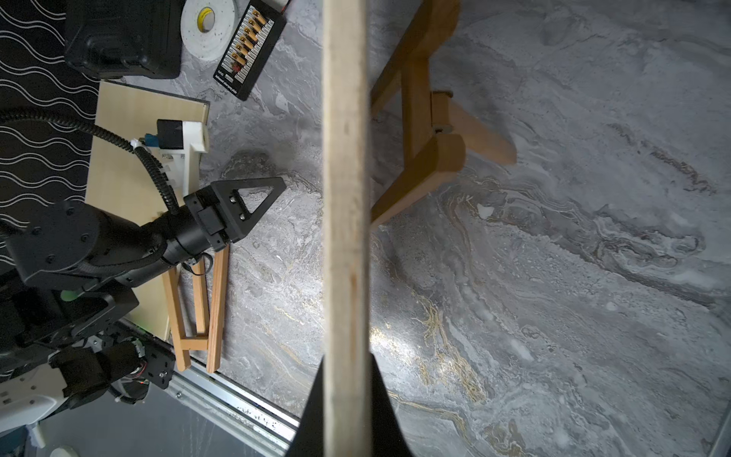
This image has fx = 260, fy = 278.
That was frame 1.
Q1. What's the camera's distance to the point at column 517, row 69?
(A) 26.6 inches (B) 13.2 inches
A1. B

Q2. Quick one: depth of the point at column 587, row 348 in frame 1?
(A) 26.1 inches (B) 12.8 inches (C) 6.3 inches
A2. B

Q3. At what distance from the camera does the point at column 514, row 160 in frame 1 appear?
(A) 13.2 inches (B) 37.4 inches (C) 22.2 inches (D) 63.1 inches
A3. A

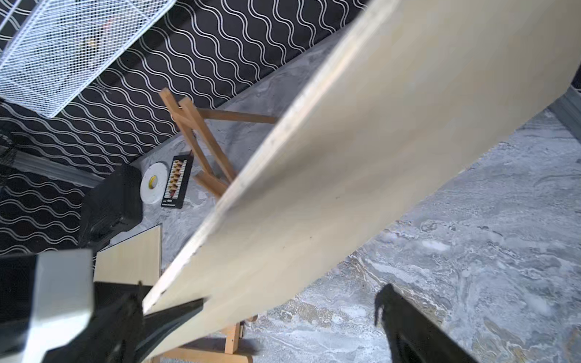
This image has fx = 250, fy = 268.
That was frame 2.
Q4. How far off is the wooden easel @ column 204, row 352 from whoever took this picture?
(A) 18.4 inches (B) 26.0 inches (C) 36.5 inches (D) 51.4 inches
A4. A

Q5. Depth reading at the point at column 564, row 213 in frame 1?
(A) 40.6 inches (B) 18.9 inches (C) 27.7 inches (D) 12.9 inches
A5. D

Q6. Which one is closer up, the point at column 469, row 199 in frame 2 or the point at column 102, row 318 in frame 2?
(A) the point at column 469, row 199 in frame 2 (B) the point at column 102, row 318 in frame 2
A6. B

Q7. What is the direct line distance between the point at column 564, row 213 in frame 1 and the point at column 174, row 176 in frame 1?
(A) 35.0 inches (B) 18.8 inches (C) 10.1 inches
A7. B

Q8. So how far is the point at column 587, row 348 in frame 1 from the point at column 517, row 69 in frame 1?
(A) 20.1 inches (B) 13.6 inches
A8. B

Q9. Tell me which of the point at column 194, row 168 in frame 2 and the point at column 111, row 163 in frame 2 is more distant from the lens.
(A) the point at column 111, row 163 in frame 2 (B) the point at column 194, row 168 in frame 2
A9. A

